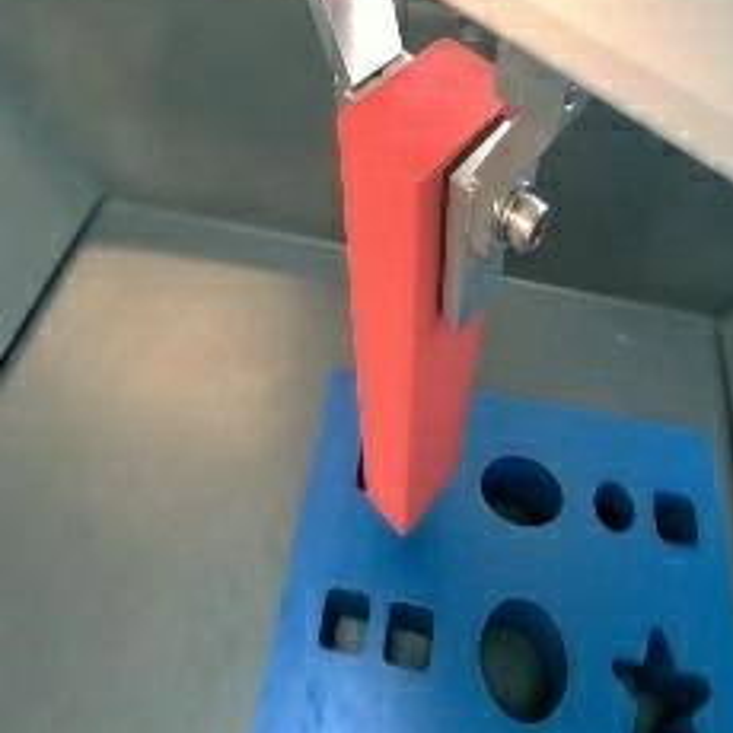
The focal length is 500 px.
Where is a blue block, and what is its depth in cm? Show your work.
Position in the image: (616, 559)
Endpoints: (291, 570), (731, 570)
Size in pixels = 731 - 291 = 440 px
Physical size ≈ 22.8 cm
Distance = focal length × physical size / size in pixels = 500 × 22.8 / 440 = 25.9 cm
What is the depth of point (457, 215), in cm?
11.6
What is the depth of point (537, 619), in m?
0.259
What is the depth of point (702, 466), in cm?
28.1
